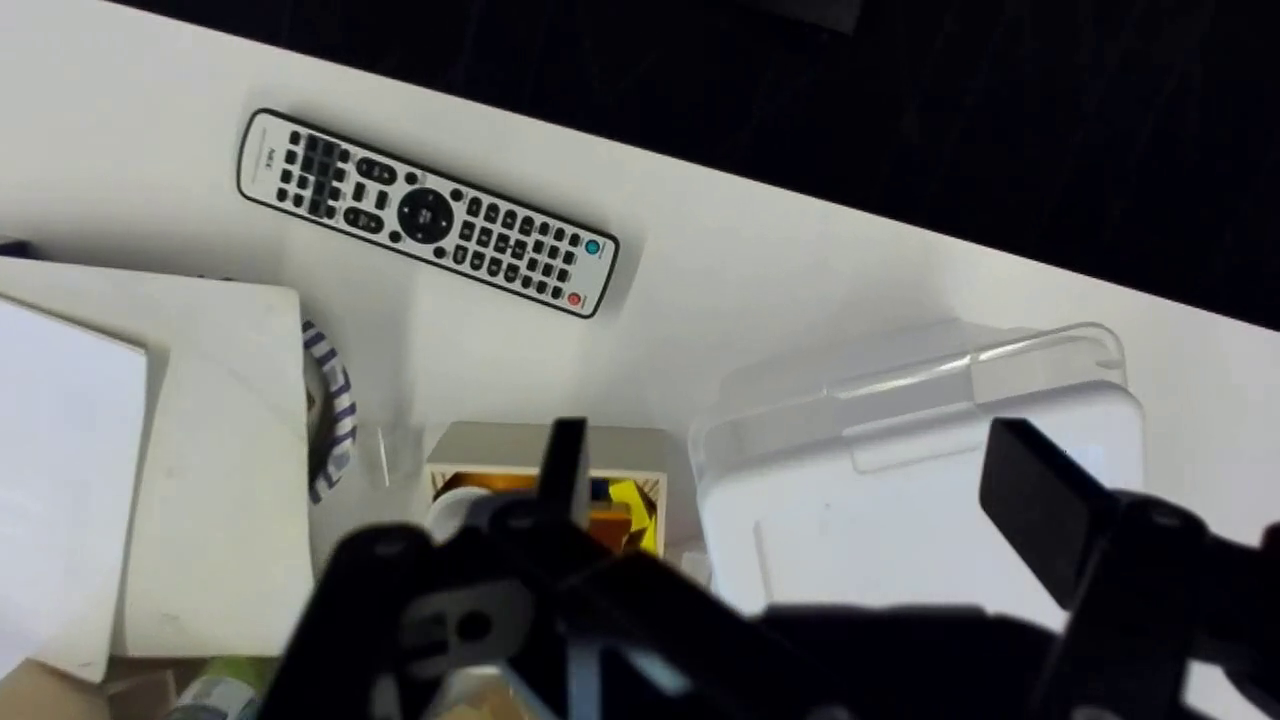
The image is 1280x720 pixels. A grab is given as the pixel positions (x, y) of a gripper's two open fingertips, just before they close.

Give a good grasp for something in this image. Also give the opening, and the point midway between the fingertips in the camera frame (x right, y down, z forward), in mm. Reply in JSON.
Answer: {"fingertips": [[420, 273], [454, 153]], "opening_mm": 71, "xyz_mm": [-117, -83, 412]}

